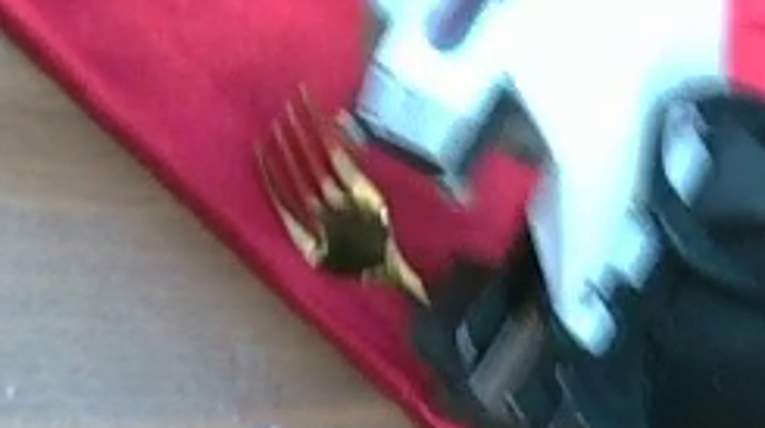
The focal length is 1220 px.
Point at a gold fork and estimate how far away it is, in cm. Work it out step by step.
Pixel: (329, 204)
Edges: (292, 234), (375, 189)
Span in pixels = √((375 - 292)² + (234 - 189)²) = 94 px
Physical span ≈ 2.7 cm
Depth = focal length · physical span / span in pixels = 1220 · 2.7 / 94 = 35.0 cm
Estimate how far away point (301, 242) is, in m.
0.325
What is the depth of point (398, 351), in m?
0.347
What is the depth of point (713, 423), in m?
0.229
